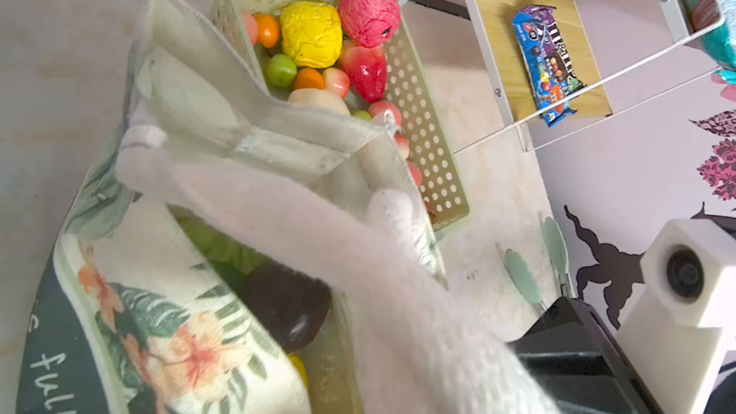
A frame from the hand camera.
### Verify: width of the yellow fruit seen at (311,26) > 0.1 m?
No.

